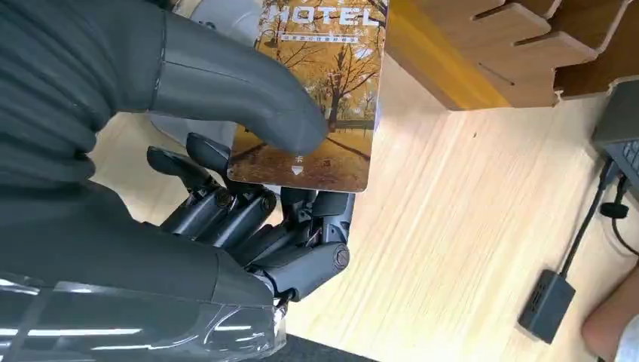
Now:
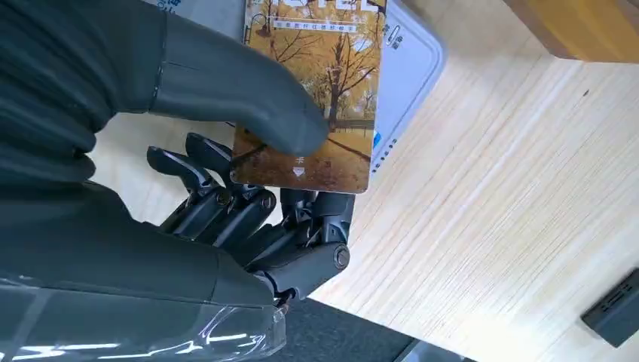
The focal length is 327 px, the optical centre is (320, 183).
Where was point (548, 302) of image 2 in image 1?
[490, 312]
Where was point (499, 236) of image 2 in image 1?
[441, 255]
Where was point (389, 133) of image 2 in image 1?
hidden
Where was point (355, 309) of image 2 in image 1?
[335, 344]
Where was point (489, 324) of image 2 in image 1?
[450, 342]
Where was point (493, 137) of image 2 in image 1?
[421, 172]
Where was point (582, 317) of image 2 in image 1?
[519, 320]
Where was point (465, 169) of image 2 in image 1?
[405, 199]
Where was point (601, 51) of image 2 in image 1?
[476, 103]
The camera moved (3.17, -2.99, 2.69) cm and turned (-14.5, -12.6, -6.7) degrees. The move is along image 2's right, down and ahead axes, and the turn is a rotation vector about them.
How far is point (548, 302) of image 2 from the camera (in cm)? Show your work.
In image 1: (490, 312)
Lens distortion: small
Without the rotation = (490, 312) rotated by (14.5, 12.6, 6.7) degrees = (563, 259)
Shift in y = 259 − 302 = -43 px
Pixels from centre = 259 − 183 = 76 px
Depth = (focal length × move down − pixels from centre × move ahead) ÷ shift = (327 × (-2.99) − 76 × 2.69) ÷ (-43) = (-977.73 − 204.44) ÷ (-43) = -1182.17 ÷ (-43) = 27.5 cm
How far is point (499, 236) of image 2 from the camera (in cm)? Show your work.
In image 1: (441, 255)
Lens distortion: small
Without the rotation = (441, 255) rotated by (14.5, 12.6, 6.7) degrees = (521, 193)
Shift in y = 193 − 236 = -43 px
Pixels from centre = 193 − 183 = 10 px
Depth = (focal length × move down − pixels from centre × move ahead) ÷ shift = (327 × (-2.99) − 10 × 2.69) ÷ (-43) = (-977.73 − 26.9) ÷ (-43) = -1004.63 ÷ (-43) = 23.4 cm
